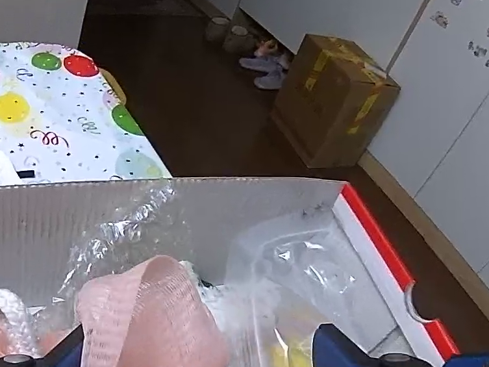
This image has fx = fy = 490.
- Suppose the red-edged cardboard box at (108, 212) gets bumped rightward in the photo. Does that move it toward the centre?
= yes
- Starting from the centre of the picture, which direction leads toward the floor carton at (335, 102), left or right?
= right
